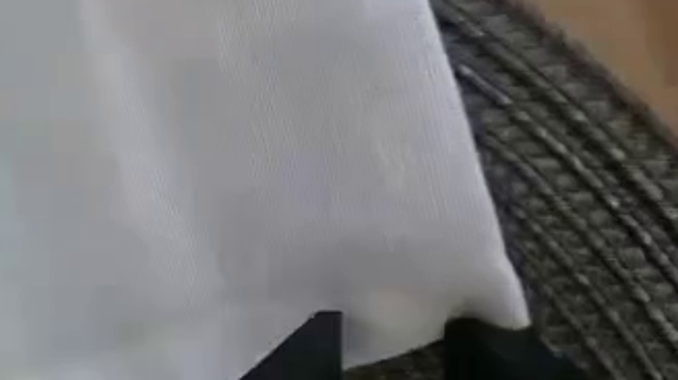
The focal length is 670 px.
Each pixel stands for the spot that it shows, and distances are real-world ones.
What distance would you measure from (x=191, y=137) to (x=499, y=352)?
0.06m

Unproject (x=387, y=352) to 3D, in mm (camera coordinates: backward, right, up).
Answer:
(-108, 8, -27)

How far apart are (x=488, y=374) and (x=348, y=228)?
0.101 feet

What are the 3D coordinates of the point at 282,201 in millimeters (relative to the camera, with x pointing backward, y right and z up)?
(-108, -9, -2)

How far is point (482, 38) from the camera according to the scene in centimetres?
10.1

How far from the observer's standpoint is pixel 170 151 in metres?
0.11

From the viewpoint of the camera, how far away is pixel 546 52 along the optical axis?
99 millimetres

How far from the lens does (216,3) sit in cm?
11.0

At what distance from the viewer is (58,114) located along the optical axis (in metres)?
0.12

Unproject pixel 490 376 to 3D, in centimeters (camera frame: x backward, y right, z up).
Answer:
(-8.8, 2.0, -2.5)

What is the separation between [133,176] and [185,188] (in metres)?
0.01

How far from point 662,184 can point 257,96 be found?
0.06m

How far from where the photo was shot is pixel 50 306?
0.406ft

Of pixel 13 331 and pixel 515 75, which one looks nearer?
pixel 515 75

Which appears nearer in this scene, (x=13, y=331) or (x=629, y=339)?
(x=629, y=339)

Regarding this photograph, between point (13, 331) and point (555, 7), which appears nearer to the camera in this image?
point (555, 7)

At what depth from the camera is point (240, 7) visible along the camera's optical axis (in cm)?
10.8

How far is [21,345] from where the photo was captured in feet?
0.42

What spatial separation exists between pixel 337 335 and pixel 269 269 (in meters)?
0.02

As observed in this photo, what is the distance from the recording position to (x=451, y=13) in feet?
0.33
